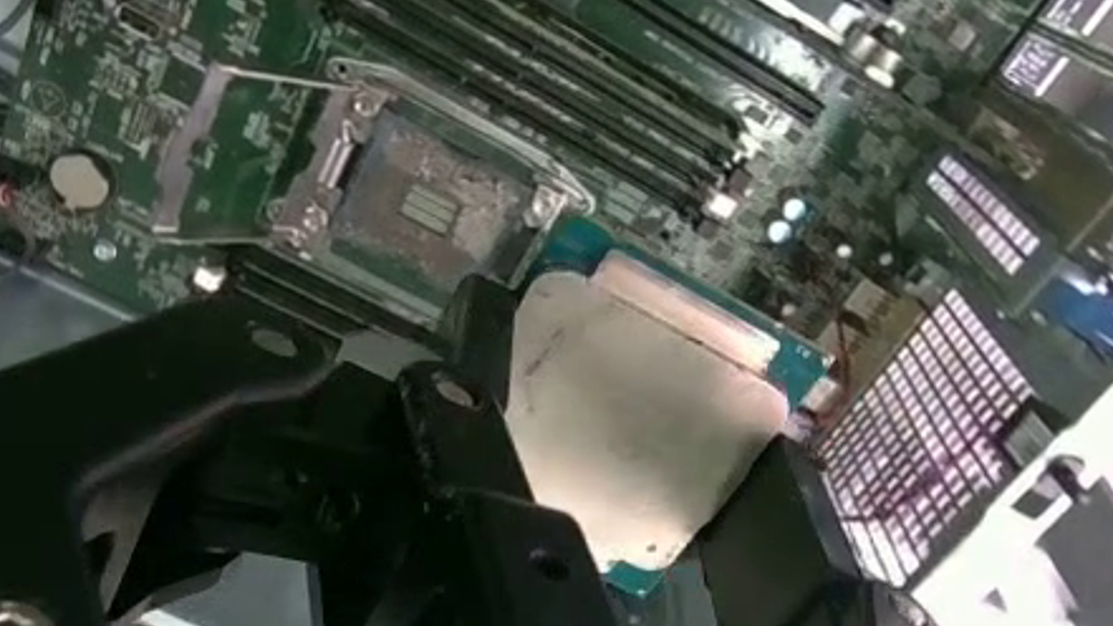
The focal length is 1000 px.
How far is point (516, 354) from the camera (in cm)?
14.6
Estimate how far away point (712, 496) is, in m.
0.157
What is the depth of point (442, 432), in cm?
10.6
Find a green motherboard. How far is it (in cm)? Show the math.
Position in the image: (367, 71)
Endpoints: (16, 95), (975, 95)
Span in the image = 975 - 16 = 959 px
Actual span ≈ 32.7 cm
Depth = focal length · actual span / span in the image = 1000 · 32.7 / 959 = 34.1 cm
